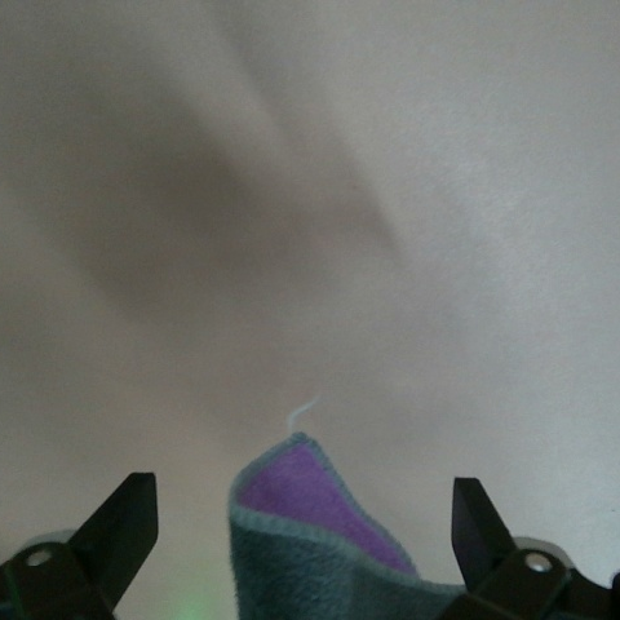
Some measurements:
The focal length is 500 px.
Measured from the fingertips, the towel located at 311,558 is 0.7 inches away.
